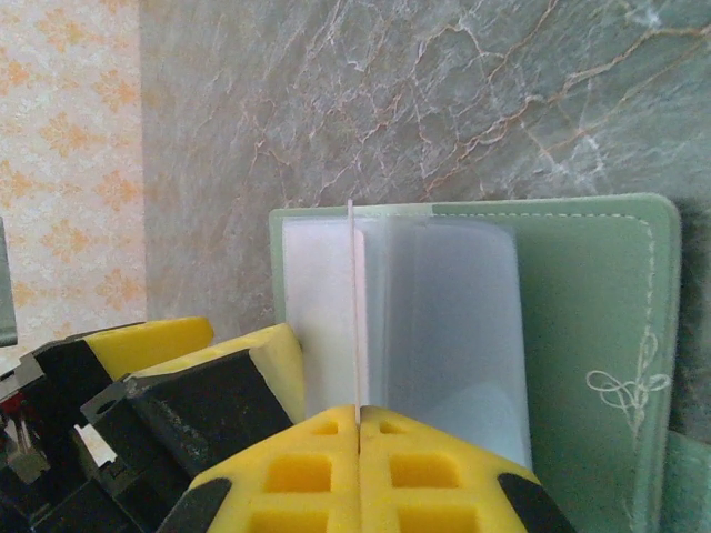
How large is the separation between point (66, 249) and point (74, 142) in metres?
0.147

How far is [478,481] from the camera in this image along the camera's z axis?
0.203 feet

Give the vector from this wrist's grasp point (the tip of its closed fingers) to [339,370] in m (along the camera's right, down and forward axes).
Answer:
(-0.007, 0.000, 0.050)

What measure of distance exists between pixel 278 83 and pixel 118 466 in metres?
0.176

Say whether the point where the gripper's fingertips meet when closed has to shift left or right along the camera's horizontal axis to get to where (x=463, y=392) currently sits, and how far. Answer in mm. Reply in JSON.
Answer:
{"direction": "right", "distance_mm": 25}

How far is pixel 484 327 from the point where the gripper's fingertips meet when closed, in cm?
3.7

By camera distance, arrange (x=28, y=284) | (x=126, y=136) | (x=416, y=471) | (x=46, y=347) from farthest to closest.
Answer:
(x=126, y=136) > (x=28, y=284) > (x=46, y=347) > (x=416, y=471)

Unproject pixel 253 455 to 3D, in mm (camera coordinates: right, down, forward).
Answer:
(-17, 31, 70)

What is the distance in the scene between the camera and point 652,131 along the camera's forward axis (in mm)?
78

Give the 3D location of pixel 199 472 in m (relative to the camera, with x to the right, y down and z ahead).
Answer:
(-0.047, 0.062, 0.127)

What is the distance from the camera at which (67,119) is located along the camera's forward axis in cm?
58.4

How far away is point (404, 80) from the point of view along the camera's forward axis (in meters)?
0.135

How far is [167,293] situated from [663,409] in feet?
1.576

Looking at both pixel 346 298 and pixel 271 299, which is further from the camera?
pixel 271 299

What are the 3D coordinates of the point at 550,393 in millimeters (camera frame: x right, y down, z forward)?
(42, 29, 96)

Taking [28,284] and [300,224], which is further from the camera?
[28,284]

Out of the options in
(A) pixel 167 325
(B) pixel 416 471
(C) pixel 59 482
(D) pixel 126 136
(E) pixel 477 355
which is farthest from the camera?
(D) pixel 126 136

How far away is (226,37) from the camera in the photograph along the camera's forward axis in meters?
0.283

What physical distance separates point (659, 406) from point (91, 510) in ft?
0.491

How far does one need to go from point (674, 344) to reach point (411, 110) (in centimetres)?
9.2

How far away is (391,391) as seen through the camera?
0.378ft

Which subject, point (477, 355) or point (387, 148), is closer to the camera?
point (477, 355)

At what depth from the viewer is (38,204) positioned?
0.566m

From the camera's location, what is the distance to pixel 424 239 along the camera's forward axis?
114 millimetres

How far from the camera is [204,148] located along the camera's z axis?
0.329 metres

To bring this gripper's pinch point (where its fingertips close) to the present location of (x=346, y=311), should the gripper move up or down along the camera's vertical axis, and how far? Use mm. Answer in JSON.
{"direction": "up", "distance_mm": 19}

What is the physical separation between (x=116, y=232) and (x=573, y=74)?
655mm
